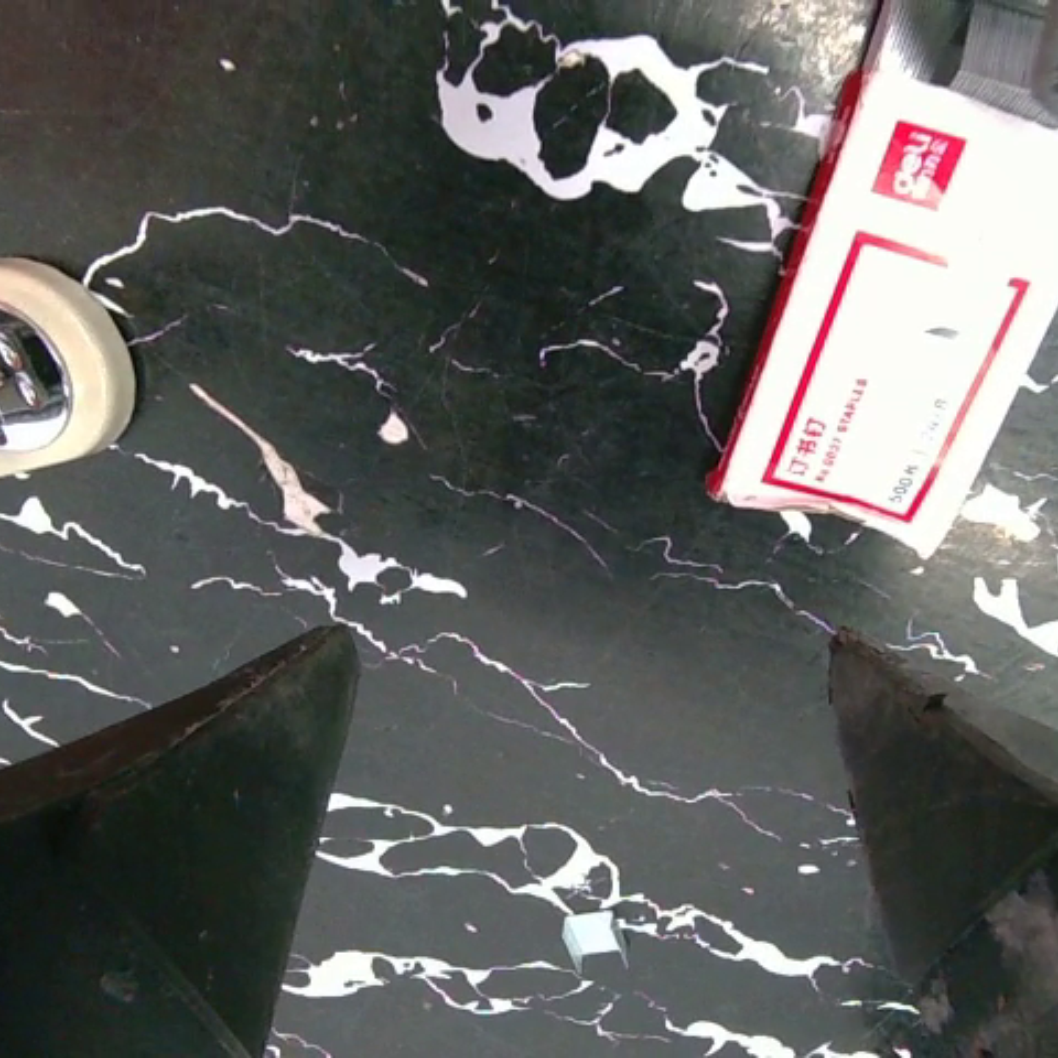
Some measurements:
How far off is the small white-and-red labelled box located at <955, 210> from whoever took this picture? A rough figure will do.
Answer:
About 12 cm
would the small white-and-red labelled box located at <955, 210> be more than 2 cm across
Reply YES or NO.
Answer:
YES
